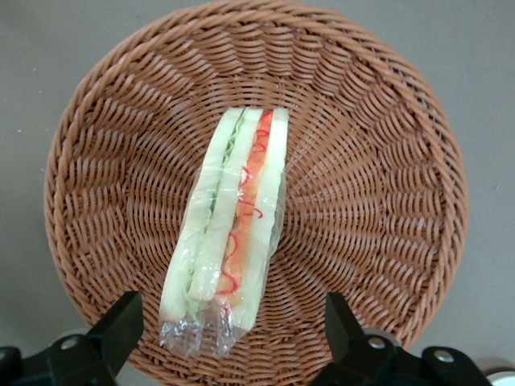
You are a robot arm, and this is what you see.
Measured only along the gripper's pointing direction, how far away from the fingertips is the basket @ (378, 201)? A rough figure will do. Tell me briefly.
Along the tool axis, the basket @ (378, 201) sits beyond the tool tip by 4 inches.
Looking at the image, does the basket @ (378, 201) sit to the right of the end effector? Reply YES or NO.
YES
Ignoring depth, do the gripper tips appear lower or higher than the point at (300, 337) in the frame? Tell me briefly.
The gripper tips are higher in the frame.
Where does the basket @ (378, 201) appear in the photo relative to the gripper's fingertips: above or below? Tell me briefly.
In the photo, the basket @ (378, 201) is above the gripper's fingertips.
